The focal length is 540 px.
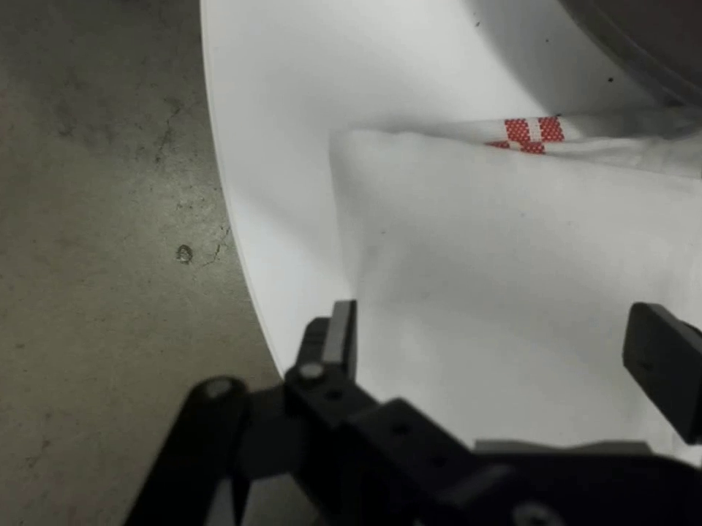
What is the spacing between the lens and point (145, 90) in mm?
968

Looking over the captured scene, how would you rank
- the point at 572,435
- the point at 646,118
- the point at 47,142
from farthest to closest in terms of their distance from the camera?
1. the point at 47,142
2. the point at 572,435
3. the point at 646,118

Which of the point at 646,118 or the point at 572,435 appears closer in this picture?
the point at 646,118

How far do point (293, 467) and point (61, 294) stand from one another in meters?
1.05

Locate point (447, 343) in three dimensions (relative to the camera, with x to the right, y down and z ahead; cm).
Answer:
(4.7, 4.0, 25.9)

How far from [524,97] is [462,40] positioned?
3.8 cm

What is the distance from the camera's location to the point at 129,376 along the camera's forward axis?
105.0 centimetres

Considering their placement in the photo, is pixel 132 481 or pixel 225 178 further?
pixel 132 481

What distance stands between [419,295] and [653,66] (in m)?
0.14

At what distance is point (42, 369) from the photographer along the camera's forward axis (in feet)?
3.45

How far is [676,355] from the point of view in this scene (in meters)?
0.13

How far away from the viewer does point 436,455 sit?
8.5 cm

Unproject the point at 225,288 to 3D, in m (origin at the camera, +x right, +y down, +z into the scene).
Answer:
(-0.232, 0.048, 1.020)

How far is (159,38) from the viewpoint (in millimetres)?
952

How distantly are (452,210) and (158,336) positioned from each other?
2.958 feet

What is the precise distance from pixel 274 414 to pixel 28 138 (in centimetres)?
106.6

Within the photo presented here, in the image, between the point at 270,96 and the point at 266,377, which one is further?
the point at 266,377

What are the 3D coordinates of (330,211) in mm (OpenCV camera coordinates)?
(-9, -24, 252)

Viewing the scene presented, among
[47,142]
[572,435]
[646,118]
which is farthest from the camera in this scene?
[47,142]

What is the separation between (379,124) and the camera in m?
0.24

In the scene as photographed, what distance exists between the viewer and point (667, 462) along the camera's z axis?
9.2 cm

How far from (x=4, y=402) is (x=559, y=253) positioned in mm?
1141

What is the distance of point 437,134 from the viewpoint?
0.801 ft
